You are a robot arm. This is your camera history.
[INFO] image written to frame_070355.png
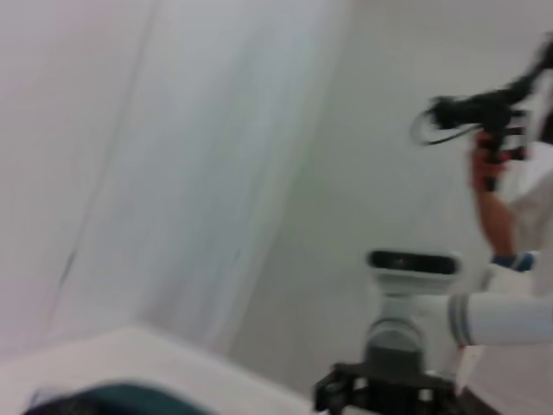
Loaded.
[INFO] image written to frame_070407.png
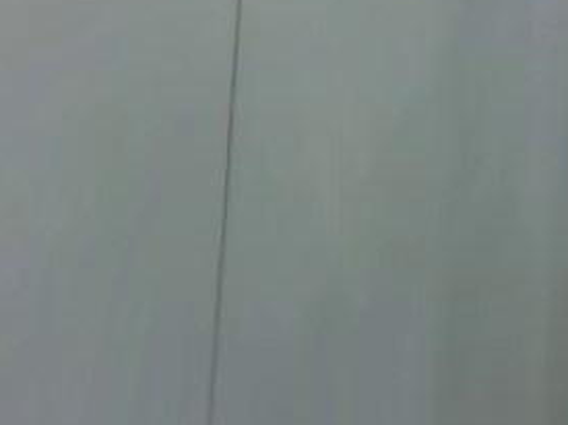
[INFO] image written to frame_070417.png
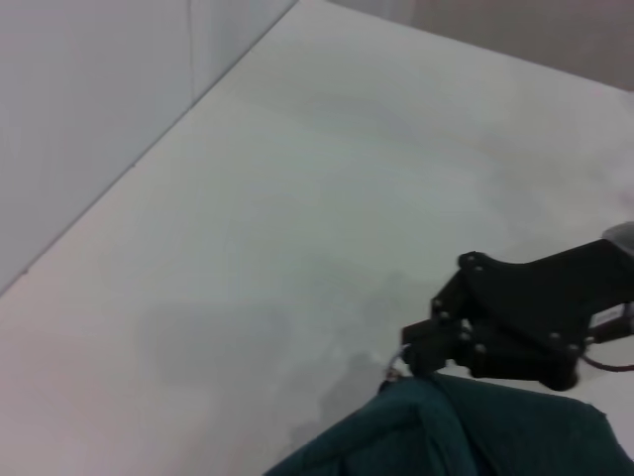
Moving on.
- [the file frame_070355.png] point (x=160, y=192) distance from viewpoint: 862 mm
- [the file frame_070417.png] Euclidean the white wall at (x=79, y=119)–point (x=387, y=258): 246 mm
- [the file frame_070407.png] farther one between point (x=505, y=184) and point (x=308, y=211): point (x=505, y=184)
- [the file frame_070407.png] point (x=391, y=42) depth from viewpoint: 938 mm
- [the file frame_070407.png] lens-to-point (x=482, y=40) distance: 1101 mm
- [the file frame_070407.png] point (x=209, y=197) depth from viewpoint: 720 mm
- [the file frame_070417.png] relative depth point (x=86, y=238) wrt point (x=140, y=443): 95 mm
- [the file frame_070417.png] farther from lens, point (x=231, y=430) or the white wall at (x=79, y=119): the white wall at (x=79, y=119)
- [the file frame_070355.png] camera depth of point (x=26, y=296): 627 mm
